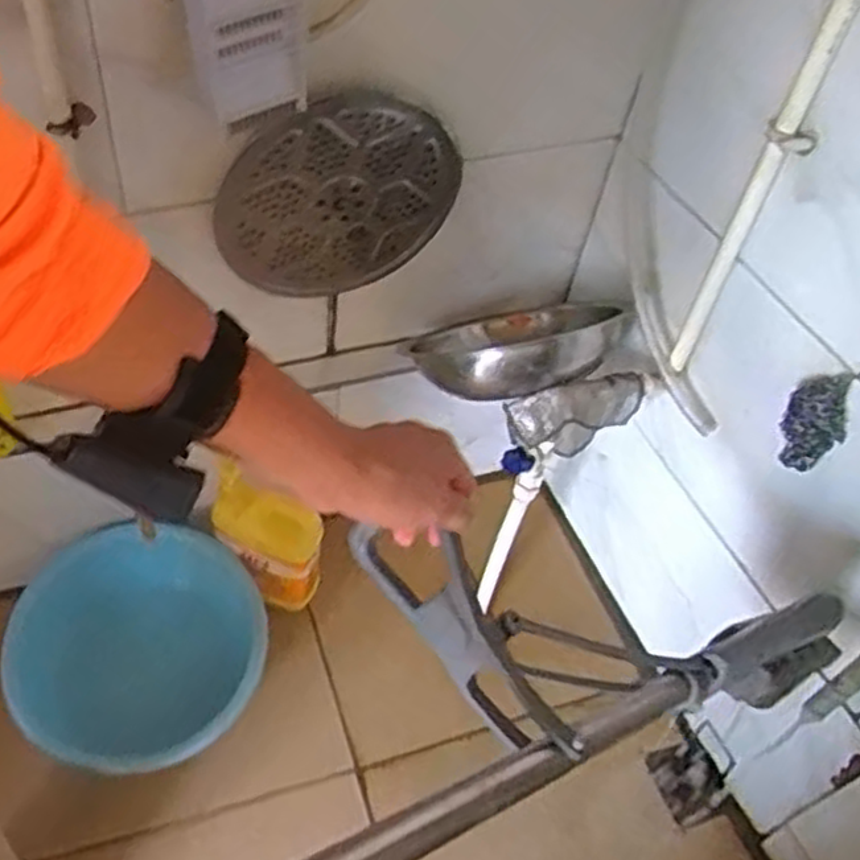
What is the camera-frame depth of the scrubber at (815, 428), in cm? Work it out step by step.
Opposite edges: (818, 374), (806, 472)
Physical size across the line of sight ≈ 9.4 cm
Size in the image = √((818 − 806)² + (472 − 374)²) = 99 px
Focal length ≈ 870 px
Distance from the camera = focal length × physical size / size in the image = 870 × 9.4 / 99 = 82.6 cm
